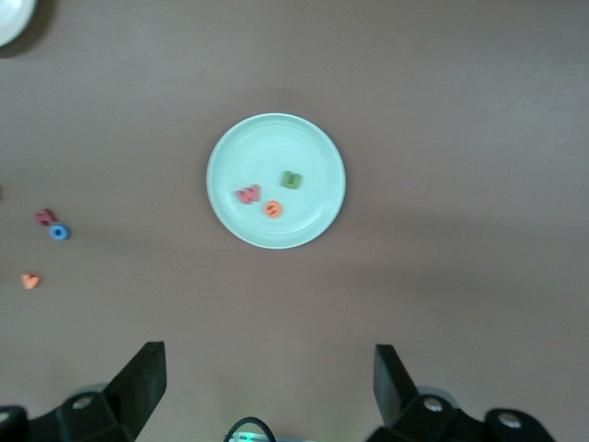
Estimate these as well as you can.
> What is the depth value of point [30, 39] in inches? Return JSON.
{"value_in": 19.5}
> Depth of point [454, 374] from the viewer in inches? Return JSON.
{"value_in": 24.5}
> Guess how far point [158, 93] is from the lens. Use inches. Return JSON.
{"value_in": 20.1}
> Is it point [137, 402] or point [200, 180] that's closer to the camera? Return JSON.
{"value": "point [137, 402]"}
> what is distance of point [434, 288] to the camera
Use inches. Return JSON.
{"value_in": 22.9}
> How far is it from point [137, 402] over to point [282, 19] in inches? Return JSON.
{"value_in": 19.5}
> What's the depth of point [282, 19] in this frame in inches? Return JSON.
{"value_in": 19.0}
